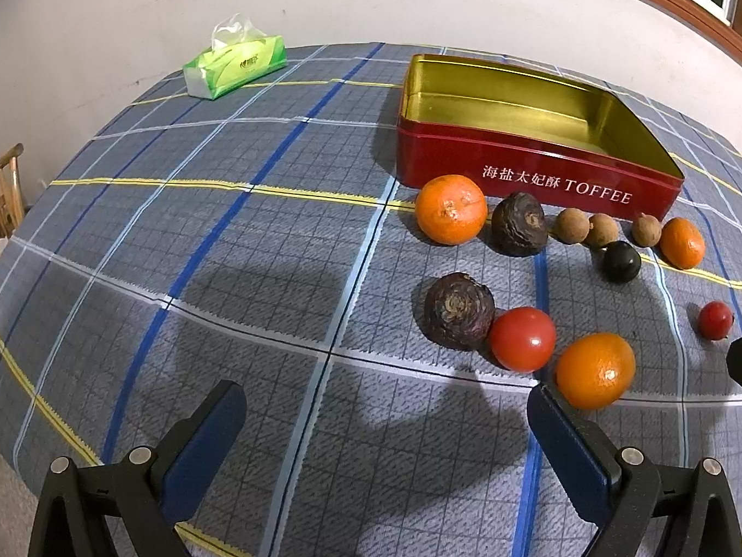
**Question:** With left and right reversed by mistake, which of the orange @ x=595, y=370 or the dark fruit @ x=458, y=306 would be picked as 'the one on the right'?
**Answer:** the dark fruit

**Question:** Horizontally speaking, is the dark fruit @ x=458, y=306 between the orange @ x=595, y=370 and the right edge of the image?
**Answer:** no

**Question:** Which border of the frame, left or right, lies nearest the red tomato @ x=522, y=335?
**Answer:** right

